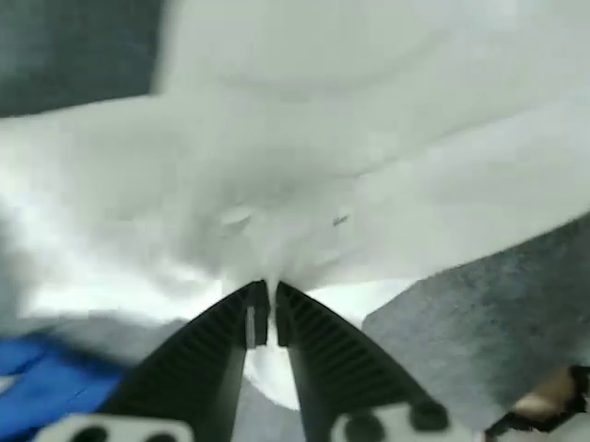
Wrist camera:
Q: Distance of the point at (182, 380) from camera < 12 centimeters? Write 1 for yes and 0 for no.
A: 1
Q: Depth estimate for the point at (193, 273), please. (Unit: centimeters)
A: 15.7 centimeters or so.
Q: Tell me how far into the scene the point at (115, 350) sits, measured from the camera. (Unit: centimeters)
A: Looks like 17.1 centimeters.
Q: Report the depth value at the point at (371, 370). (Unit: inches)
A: Looks like 3.6 inches.
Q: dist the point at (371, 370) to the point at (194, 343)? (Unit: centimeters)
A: It comes to 4.2 centimeters.
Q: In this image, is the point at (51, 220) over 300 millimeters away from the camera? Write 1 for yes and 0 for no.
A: 0
